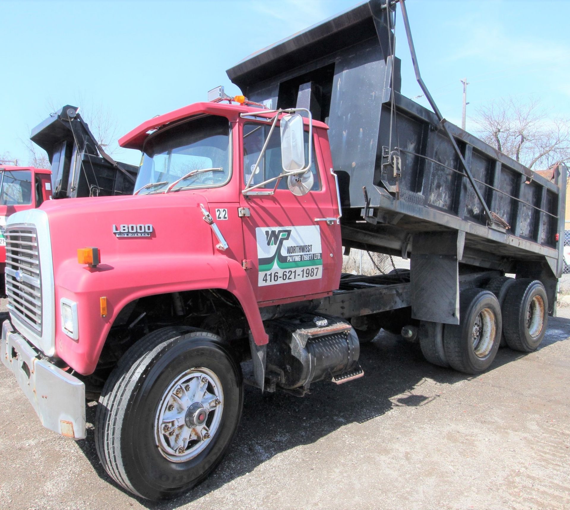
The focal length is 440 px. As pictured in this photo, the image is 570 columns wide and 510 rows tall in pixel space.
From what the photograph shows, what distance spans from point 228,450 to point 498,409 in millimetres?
2939

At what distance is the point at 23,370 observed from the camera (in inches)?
121

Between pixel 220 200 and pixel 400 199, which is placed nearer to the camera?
pixel 220 200

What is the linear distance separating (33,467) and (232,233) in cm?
225

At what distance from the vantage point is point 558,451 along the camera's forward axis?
147 inches

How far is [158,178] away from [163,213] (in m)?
0.91

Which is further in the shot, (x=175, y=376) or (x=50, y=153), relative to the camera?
(x=50, y=153)

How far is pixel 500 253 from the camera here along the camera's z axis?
6918 mm

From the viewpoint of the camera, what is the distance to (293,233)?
3.76 metres

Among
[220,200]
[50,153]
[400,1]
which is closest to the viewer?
[220,200]

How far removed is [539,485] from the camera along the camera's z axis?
3.20 meters

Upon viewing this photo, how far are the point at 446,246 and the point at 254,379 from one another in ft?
9.49

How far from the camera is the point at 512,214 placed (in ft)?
20.3

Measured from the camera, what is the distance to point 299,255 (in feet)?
12.5

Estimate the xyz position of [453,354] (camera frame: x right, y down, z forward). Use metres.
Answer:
(2.06, 1.21, 5.43)

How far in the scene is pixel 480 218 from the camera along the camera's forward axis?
5.59 metres

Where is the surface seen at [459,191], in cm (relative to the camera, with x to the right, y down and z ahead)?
(204, -75, 520)

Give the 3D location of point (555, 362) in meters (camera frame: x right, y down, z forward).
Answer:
(3.91, 1.56, 6.40)

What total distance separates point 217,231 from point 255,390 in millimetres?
2319

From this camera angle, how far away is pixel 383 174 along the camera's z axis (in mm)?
4270

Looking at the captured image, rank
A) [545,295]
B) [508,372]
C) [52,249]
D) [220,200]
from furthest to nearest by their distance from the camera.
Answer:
[545,295] → [508,372] → [220,200] → [52,249]

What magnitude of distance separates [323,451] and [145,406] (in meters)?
1.60

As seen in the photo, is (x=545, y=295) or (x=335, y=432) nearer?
(x=335, y=432)
